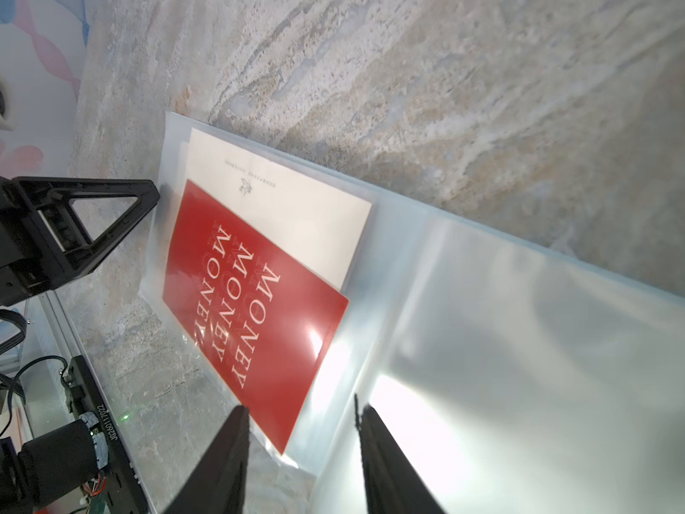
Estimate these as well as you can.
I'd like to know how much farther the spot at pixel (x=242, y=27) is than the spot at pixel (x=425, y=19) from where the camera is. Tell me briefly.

4.6 centimeters behind.

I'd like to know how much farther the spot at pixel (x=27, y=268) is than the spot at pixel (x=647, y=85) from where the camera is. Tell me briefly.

5.1 centimeters behind.

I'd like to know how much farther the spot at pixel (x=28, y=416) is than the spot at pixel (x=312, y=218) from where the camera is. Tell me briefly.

31.4 centimeters behind.

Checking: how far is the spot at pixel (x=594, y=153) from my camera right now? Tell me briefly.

Estimated at 10.7 centimeters.

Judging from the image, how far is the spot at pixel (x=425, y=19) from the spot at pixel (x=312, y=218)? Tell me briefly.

About 9.3 centimeters.

